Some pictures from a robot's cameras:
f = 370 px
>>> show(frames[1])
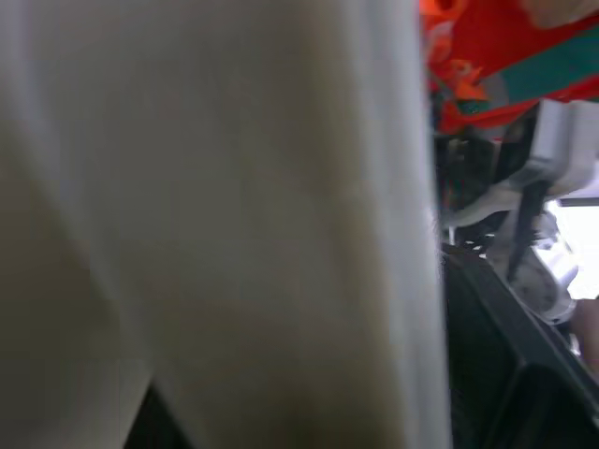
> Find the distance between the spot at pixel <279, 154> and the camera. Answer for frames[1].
roughly 6.3 cm
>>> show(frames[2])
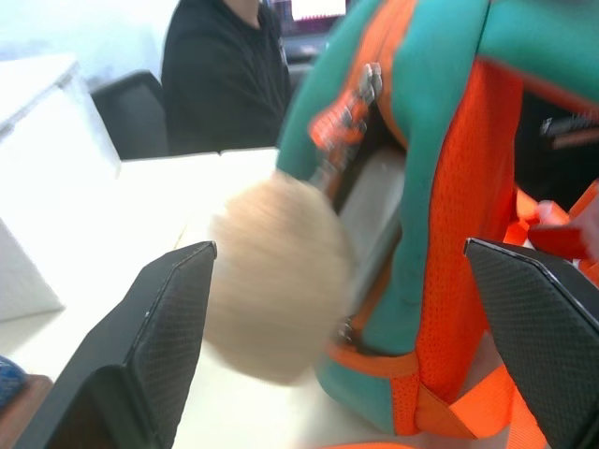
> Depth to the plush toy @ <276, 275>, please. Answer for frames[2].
roughly 11.7 cm
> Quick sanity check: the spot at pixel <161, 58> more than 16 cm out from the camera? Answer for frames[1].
no
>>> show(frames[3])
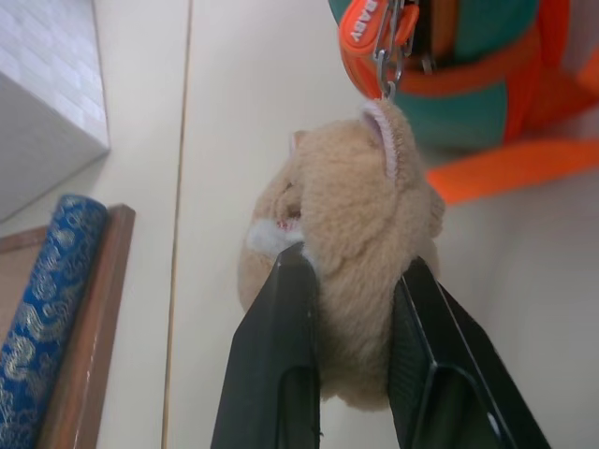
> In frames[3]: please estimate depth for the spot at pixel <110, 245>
roughly 30.0 cm
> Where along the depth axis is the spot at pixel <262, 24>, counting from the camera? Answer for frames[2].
roughly 89.4 cm
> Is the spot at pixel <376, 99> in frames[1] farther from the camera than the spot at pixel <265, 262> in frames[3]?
no
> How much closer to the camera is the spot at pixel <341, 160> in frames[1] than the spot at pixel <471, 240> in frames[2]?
3.9 cm
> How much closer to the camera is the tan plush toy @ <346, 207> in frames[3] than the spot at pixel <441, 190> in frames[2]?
5.6 cm
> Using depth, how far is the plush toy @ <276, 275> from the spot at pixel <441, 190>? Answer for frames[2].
roughly 6.7 cm
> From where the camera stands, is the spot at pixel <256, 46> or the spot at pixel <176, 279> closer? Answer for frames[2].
the spot at pixel <176, 279>
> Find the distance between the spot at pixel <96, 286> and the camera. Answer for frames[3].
roughly 28.8 cm
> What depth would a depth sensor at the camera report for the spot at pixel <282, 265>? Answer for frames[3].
roughly 7.1 cm
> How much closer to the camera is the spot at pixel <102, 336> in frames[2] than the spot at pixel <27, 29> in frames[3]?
28.3 cm
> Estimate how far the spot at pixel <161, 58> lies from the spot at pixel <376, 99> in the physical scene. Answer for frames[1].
roughly 4.1 cm
